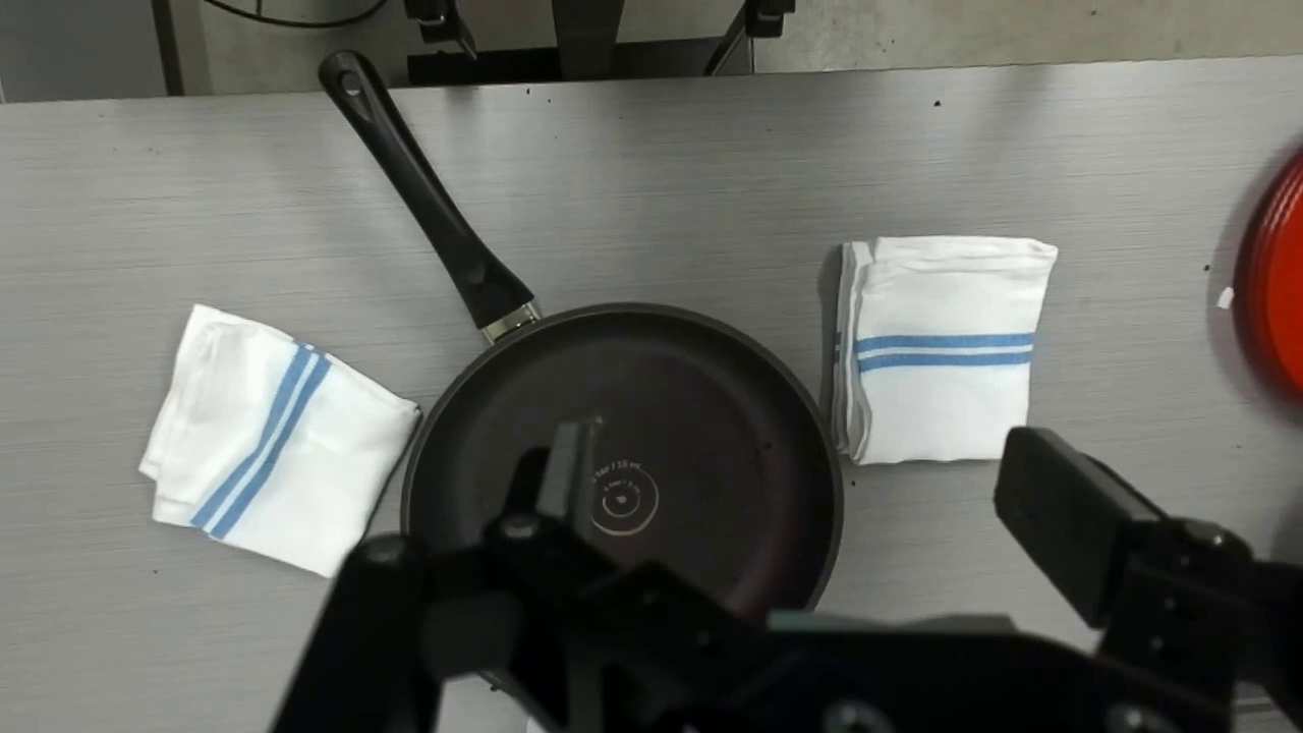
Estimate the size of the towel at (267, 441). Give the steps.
Actual span ≈ 16.6 cm
Opposite edges: (162, 406), (385, 481)
Span in pixels = √((385 - 162)² + (481 - 406)²) = 235 px
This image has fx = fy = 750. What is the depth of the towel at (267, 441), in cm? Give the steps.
Distance = focal length · actual span / span in pixels = 750 · 16.6 / 235 = 53.0 cm
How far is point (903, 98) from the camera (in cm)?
54.5
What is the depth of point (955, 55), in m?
1.34
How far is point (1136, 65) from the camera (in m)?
0.56
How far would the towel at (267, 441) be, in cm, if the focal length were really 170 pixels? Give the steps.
Distance = focal length · actual span / span in pixels = 170 · 16.6 / 235 = 12.0 cm
